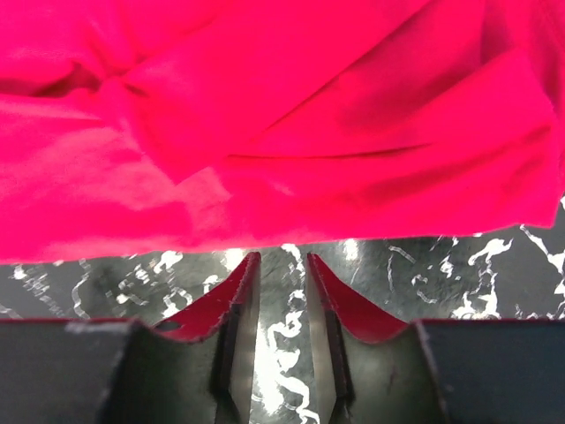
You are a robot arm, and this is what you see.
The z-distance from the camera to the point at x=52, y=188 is 19 centimetres.
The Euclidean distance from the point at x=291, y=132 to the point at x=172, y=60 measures 6 centimetres.
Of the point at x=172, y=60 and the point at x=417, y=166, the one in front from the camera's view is the point at x=172, y=60.
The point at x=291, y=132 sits 16 centimetres from the camera.
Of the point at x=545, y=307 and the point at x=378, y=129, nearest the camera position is the point at x=378, y=129.
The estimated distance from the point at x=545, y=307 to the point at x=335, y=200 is 14 centimetres.
